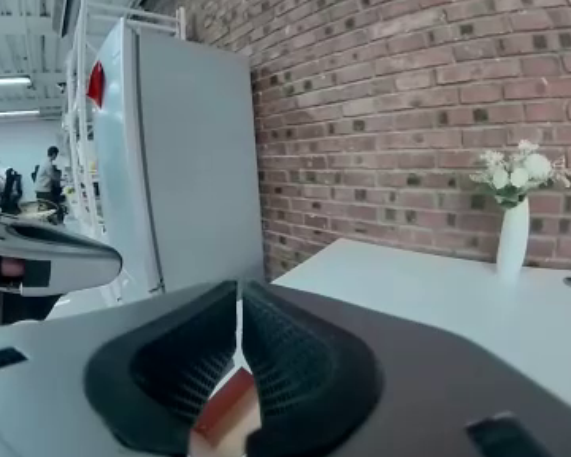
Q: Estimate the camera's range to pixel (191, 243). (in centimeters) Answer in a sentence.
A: In this image, the depth of pixel (191, 243) is roughly 79.9 centimeters.
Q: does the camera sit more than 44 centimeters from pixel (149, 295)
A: yes
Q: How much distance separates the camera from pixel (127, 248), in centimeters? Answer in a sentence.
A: Relative to the camera, pixel (127, 248) sits at a depth of 74.6 centimeters.
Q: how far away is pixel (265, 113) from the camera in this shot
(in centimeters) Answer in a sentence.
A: Pixel (265, 113) appears at a camera distance of 96.0 centimeters.
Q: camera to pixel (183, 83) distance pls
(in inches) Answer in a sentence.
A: Looking through the camera, pixel (183, 83) is about 25.1 inches away.
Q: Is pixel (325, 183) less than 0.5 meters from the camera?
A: no
